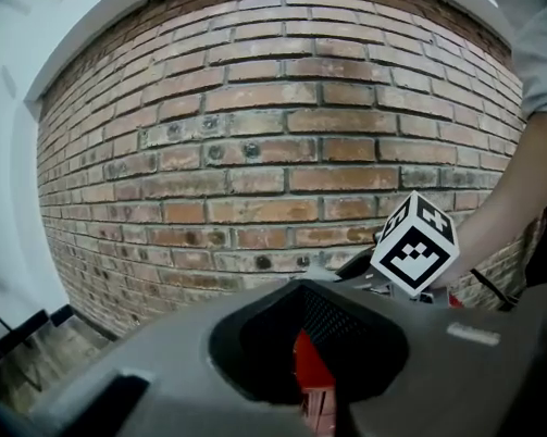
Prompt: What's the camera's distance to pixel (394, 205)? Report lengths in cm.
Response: 29.6 cm.

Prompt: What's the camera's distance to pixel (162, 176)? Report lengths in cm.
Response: 34.6 cm.

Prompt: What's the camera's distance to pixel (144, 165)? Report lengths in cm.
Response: 34.7 cm.

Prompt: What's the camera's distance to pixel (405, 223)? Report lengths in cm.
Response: 12.1 cm.

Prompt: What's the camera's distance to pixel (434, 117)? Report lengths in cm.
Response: 22.9 cm.

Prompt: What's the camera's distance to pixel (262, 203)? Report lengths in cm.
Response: 33.1 cm.

